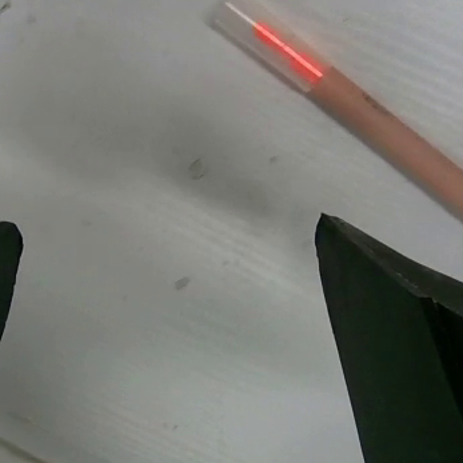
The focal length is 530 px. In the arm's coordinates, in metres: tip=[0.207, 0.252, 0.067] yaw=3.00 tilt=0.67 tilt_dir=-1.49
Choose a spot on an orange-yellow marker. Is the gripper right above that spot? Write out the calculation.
Orange-yellow marker: at (240, 18)
Where the gripper would land: (191, 190)
Offset right in the image ≈ 0.018 m
Offset up in the image ≈ 0.059 m
Image right, in the arm's axes = (cos(yaw), sin(yaw)) = (cos(3.00), sin(3.00)) = (-0.990, 0.141)
Image up, in the arm's axes = (-sin(yaw), cos(yaw)) = (-0.141, -0.990)
Move = offset right * image right + offset up * image up = 0.018 * (-0.990, 0.141) + 0.059 * (-0.141, -0.990) = (-0.026, -0.056) m
Target = tip + move = (0.207, 0.252) + (-0.026, -0.056) = (0.181, 0.196) m
Length of the move = sqrt((-0.026)^2 + (-0.056)^2) = 0.062 m
Lined up (within 0.02 m)? 0.062 >= 0.02, so no
